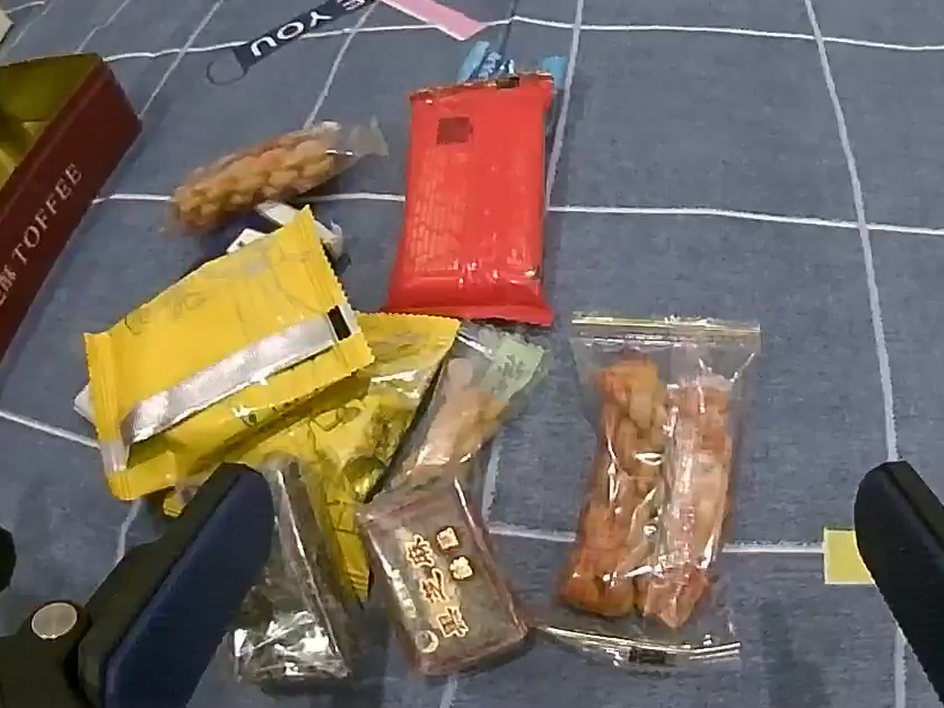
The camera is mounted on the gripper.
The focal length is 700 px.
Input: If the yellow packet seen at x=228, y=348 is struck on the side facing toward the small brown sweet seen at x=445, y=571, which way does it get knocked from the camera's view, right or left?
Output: Left
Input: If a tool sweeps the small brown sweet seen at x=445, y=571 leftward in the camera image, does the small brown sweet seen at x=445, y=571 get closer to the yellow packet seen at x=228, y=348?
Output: Yes
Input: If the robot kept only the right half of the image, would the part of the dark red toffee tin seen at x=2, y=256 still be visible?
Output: No
